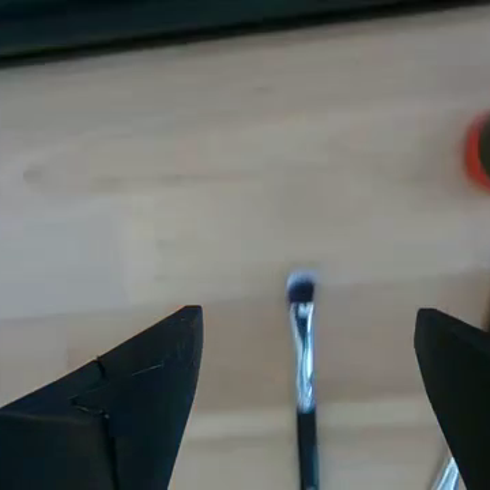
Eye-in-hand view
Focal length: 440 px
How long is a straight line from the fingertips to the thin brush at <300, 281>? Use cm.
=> 6.2 cm
